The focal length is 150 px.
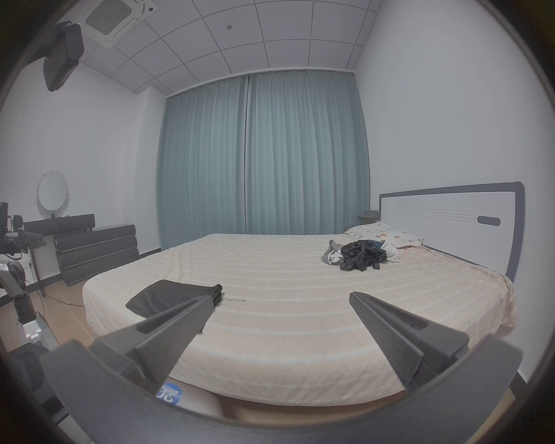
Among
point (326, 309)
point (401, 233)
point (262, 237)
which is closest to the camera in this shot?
point (326, 309)

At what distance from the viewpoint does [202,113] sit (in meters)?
1.92

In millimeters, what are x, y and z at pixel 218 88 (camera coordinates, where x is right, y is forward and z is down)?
(-956, 1847, -2196)

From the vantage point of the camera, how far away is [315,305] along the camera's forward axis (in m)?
0.44

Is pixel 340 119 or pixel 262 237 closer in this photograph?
pixel 262 237

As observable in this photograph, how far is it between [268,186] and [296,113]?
44.18 inches

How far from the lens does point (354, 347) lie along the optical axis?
0.26 metres

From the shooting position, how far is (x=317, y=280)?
2.012 feet

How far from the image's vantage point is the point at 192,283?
1.871 ft

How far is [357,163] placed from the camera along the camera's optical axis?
180.1 centimetres

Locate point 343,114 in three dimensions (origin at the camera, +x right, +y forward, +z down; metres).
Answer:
(0.942, 1.730, -1.528)

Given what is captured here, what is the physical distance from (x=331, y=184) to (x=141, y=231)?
9.516 ft

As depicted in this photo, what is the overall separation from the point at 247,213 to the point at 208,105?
1.90 meters

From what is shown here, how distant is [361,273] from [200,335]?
69.4cm

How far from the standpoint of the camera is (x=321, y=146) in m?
1.82

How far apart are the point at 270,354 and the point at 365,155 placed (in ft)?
7.49

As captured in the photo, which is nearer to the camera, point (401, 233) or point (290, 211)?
point (401, 233)

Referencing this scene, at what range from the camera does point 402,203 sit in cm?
114.3

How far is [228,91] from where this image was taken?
72.28 inches

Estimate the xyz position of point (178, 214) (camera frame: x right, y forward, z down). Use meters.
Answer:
(-1.578, 2.136, -0.127)

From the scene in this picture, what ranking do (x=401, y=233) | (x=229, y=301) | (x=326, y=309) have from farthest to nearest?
(x=401, y=233) > (x=229, y=301) > (x=326, y=309)

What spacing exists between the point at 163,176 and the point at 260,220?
1851 millimetres

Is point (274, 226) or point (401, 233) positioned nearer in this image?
point (401, 233)
